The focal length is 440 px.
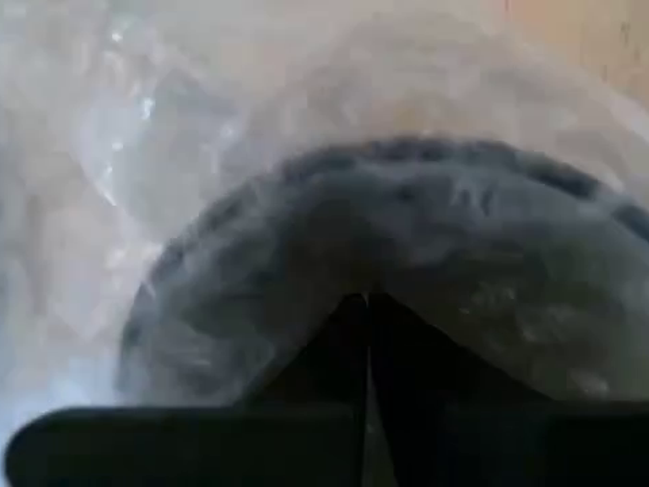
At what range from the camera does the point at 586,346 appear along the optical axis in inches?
4.41

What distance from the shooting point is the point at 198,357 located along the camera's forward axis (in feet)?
0.379

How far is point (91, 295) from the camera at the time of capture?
119 mm

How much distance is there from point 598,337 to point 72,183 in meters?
0.145

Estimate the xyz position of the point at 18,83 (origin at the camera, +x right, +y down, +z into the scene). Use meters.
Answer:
(-0.084, -0.044, 0.120)

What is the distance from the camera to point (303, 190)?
116 mm

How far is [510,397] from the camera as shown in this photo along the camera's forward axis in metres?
0.059

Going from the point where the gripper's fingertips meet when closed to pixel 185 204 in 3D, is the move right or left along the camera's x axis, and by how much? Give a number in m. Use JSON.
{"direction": "left", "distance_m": 0.048}

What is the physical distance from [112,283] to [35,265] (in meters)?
0.022

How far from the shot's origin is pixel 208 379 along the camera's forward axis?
4.53 inches

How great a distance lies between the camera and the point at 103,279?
119 mm

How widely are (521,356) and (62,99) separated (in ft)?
0.466

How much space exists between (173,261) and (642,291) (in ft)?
0.401

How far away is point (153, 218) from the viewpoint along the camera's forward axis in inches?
4.66

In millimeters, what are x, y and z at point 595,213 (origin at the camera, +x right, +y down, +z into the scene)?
(69, -8, 111)

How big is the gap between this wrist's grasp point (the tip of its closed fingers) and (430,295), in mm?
19

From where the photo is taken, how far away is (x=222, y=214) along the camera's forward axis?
0.386ft

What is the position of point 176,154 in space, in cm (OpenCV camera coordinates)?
(-4.0, -2.4, 11.9)

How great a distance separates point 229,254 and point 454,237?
0.060m

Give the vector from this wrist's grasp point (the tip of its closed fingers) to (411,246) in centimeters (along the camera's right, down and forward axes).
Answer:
(1.2, -1.8, 0.7)

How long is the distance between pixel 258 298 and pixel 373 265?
0.103 ft
